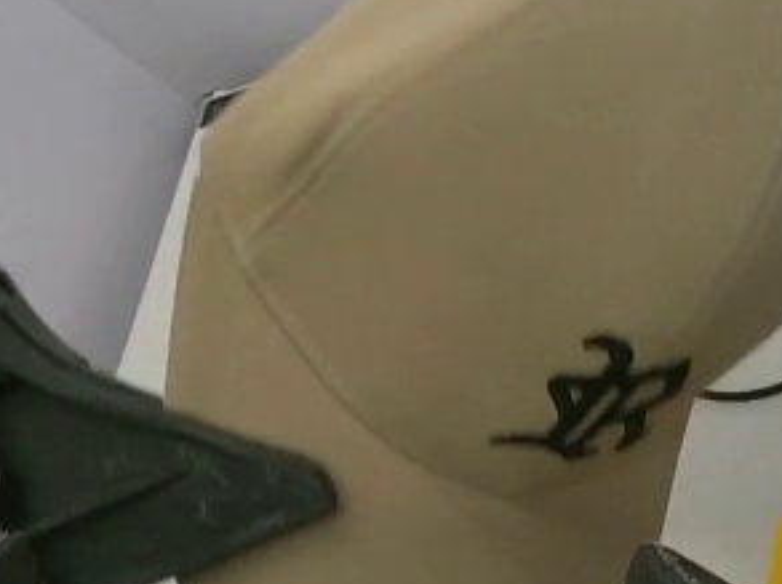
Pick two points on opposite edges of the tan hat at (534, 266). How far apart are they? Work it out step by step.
True size: about 12.8 cm
Opposite edges: (241, 100), (721, 373)
Size in pixels = sqrt((721 - 241)^2 + (373 - 100)^2) = 552 px
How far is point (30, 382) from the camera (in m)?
0.25
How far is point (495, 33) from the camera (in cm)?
20.4
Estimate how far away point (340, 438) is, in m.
0.26
